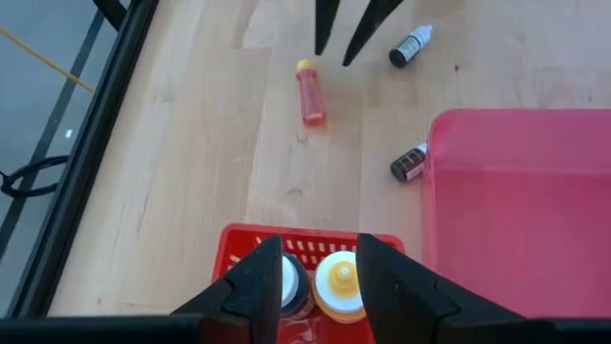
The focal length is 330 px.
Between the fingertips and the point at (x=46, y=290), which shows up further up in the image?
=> the fingertips
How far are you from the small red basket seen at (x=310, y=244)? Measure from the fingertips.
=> 10.0 centimeters
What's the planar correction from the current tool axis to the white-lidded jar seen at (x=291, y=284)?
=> 0.8 centimeters to the left; 4.0 centimeters down
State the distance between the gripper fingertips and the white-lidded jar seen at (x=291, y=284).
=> 5.2 centimeters
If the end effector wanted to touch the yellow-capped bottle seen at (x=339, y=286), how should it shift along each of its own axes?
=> 1.3 centimeters to the right; 3.5 centimeters down; 2.5 centimeters forward
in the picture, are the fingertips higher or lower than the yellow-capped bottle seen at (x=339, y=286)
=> higher
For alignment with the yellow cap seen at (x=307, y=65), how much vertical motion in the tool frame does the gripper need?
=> 5.7 centimeters up
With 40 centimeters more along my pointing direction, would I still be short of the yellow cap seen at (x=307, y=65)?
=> no
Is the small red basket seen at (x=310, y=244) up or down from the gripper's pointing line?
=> down
